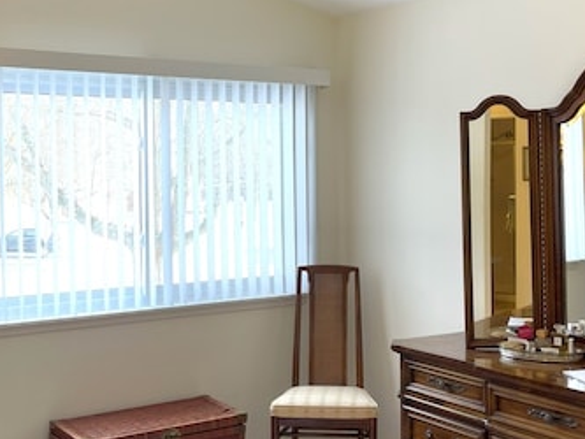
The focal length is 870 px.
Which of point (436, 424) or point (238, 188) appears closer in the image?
point (436, 424)

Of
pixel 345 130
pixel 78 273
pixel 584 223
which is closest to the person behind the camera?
pixel 584 223

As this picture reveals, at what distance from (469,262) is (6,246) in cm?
198

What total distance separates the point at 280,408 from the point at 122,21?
6.25 ft

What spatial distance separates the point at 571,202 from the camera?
3.35 meters

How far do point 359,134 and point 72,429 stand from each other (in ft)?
6.65

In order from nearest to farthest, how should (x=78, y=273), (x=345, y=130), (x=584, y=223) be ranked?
(x=584, y=223)
(x=78, y=273)
(x=345, y=130)

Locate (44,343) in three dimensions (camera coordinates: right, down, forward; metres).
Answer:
(-1.09, 0.54, 3.85)

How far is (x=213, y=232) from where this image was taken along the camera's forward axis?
432 centimetres

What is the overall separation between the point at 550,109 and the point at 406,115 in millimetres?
945

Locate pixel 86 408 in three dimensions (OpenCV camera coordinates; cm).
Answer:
(-93, 85, 397)

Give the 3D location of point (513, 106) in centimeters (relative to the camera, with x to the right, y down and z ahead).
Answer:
(89, -46, 349)

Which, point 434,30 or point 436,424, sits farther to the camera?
point 434,30

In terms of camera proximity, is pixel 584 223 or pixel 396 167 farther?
pixel 396 167

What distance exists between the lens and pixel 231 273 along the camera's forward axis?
4383 millimetres

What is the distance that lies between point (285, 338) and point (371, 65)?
1477 millimetres

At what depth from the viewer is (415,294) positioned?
4236mm

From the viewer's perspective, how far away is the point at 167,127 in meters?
4.11

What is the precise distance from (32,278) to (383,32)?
207cm

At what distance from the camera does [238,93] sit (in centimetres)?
433

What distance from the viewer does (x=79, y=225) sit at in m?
3.92

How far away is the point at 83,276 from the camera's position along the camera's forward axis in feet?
13.0

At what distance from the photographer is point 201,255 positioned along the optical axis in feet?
14.0
